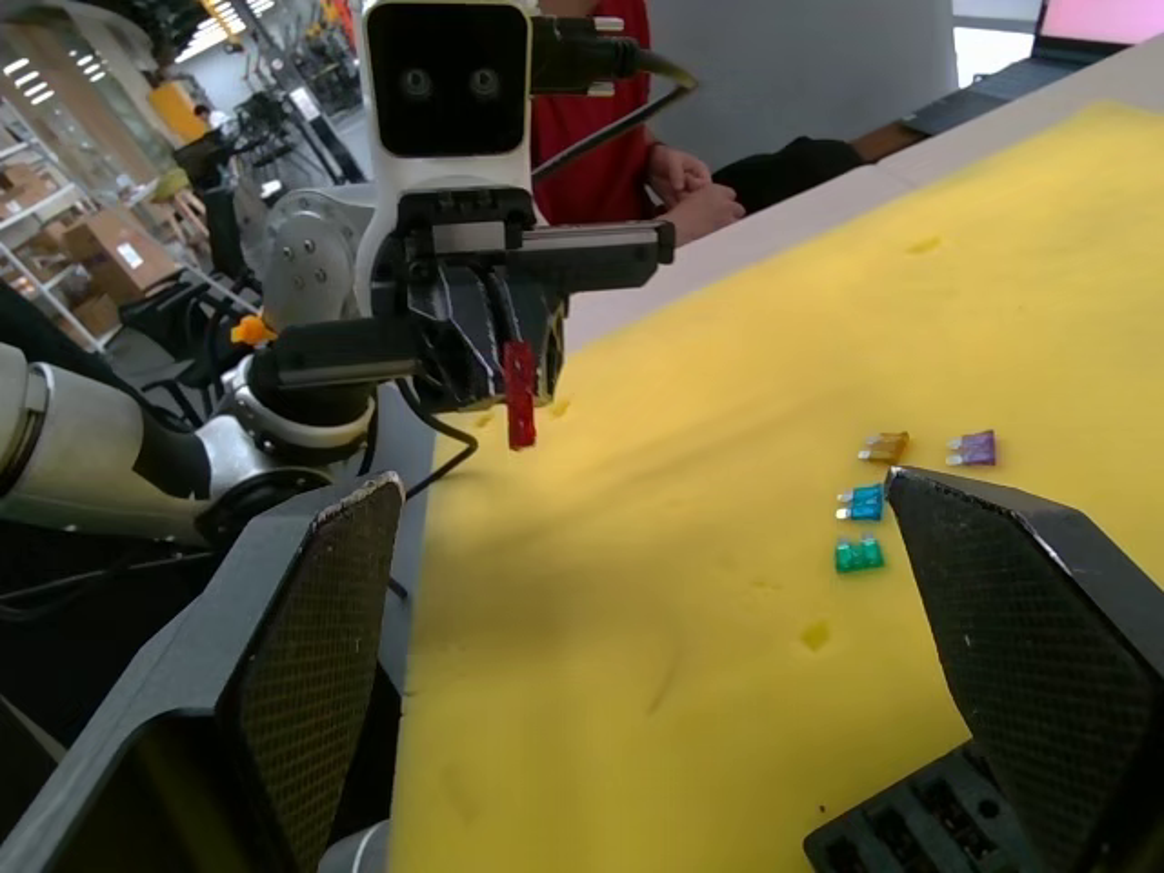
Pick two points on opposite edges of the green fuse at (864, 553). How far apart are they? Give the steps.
Real size ≈ 1.7 cm
Opposite edges: (836, 557), (881, 551)
Apparent size = √((881 − 836)² + (557 − 551)²) = 45 px
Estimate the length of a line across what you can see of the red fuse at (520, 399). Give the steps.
Real size ≈ 2.0 cm
Opposite edges: (520, 341), (520, 450)
Apparent size = 450 − 341 = 109 px
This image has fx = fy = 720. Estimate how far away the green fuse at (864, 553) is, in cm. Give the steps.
Depth = focal length × real size / apparent size = 720 × 1.7 / 45 = 27.2 cm
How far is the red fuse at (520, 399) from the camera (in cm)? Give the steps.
Depth = focal length × real size / apparent size = 720 × 2.0 / 109 = 13.2 cm
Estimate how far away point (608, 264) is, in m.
0.20
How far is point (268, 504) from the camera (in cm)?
34.2
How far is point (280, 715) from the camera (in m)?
0.07
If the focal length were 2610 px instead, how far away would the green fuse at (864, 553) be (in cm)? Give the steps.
Depth = focal length × real size / apparent size = 2610 × 1.7 / 45 = 98.6 cm
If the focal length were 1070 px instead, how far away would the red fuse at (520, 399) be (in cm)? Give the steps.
Depth = focal length × real size / apparent size = 1070 × 2.0 / 109 = 19.6 cm
